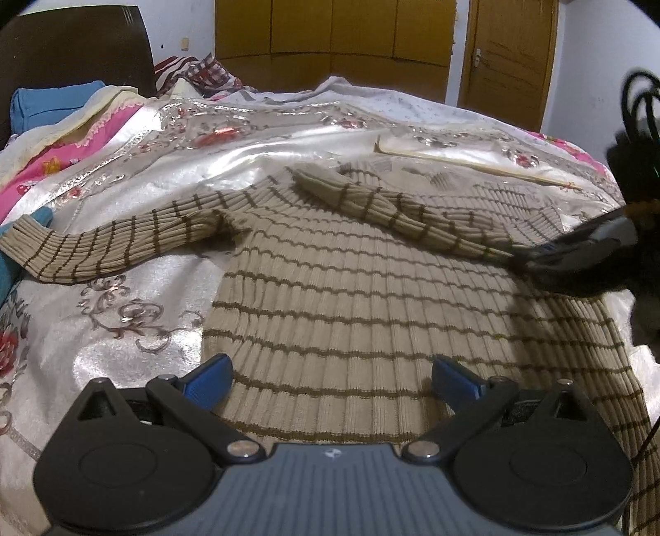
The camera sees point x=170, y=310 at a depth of 7.6 inches.
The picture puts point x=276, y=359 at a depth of 6.7 inches.
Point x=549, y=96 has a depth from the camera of 77.0 inches.
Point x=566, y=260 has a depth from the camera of 5.8 inches.
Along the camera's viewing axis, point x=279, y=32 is 61.7 inches out.
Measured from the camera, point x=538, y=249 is 7.6 inches away.
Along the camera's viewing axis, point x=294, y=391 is 6.0 inches out.
